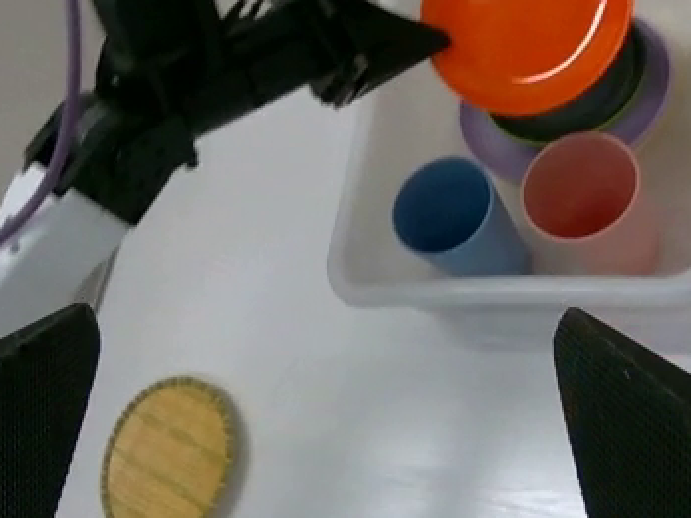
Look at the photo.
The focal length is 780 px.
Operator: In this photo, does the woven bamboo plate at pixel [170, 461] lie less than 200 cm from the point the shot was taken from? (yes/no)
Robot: yes
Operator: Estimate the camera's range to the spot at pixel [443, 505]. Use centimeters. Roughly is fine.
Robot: I'd estimate 66 cm.
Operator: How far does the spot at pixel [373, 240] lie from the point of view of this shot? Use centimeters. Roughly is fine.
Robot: Estimated at 68 cm.
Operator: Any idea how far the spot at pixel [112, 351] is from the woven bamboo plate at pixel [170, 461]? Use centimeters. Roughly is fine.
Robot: Roughly 19 cm.
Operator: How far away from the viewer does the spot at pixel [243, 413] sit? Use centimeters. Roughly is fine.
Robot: The spot at pixel [243, 413] sits about 81 cm away.
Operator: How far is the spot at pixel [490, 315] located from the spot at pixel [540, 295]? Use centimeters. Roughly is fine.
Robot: Best guess: 15 cm.
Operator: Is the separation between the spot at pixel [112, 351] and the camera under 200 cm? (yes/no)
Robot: yes
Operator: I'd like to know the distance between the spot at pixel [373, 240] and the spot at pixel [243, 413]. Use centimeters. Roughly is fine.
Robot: 25 cm
